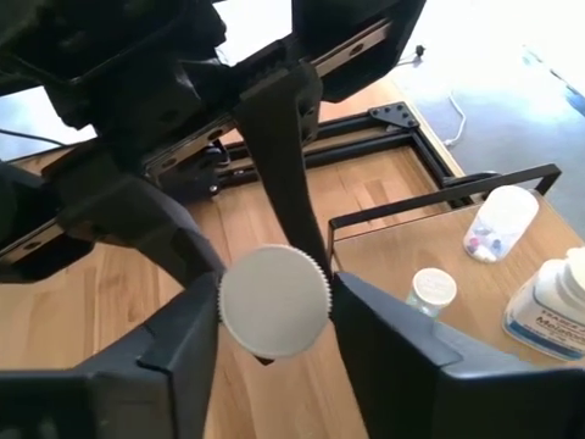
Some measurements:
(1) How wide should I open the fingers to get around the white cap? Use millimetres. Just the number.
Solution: 28
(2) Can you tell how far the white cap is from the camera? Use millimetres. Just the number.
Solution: 99
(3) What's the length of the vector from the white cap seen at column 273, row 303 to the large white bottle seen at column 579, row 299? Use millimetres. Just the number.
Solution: 222
